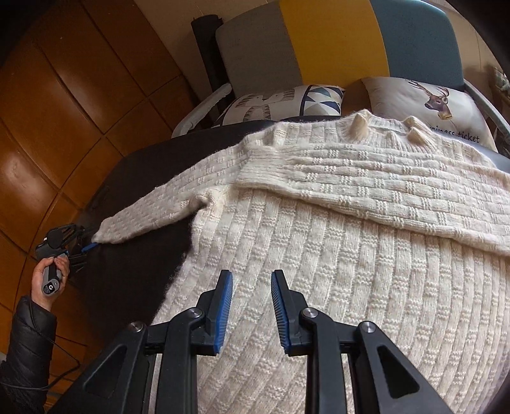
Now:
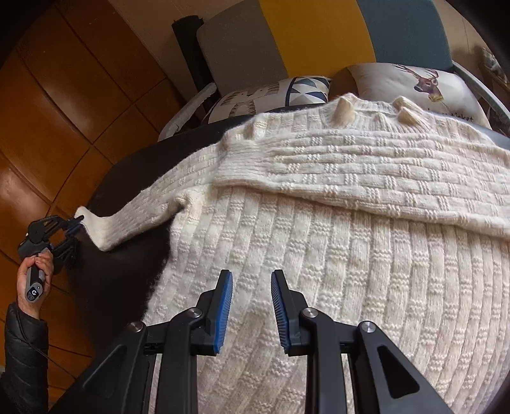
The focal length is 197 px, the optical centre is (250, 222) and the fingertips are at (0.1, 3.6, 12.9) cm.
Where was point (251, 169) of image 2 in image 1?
[272, 174]
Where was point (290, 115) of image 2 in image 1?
[308, 126]
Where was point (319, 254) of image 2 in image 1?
[332, 255]
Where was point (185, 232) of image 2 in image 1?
[207, 228]
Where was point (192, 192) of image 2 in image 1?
[213, 191]
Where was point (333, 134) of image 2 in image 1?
[349, 149]
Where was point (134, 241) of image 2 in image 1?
[149, 235]
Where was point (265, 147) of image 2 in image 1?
[285, 155]
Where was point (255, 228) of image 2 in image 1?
[275, 229]
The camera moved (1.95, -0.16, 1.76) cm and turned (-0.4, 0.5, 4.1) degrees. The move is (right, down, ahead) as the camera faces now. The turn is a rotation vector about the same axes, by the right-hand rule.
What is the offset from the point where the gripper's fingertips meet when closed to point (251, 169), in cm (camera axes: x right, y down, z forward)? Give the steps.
In image 1: (272, 174)
Lens distortion: small
Without the rotation = (272, 174) rotated by (0.4, -0.5, -4.1) degrees = (267, 171)
Shift in x = 267 - 251 = 16 px
Pixels from centre = 267 - 250 = 17 px
Depth = (focal length × move right - pixels from centre × move ahead) / shift = (197 × 1.95 - 17 × 1.76) / 16 = (384.15 - 29.92) / 16 = 354.23 / 16 = 22.1 cm
Right of the camera ≈ 0.1 cm
Down from the camera ≈ -6.2 cm
Offset = (right, down, depth) - fingertips = (0.1, -6.2, 22.1) - (0.1, 3.6, 12.9) = (0.0, -9.8, 9.2) cm
Between the fingers? no
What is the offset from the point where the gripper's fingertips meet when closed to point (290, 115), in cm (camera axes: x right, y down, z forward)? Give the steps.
In image 1: (308, 126)
Lens distortion: too large to triangulate
Depth ≈ 26.7 cm
Right of the camera ≈ 6.1 cm
Down from the camera ≈ -16.6 cm
Offset = (right, down, depth) - fingertips = (6.1, -16.6, 26.7) - (0.1, 3.6, 12.9) = (6.0, -20.2, 13.8) cm
Between the fingers? no
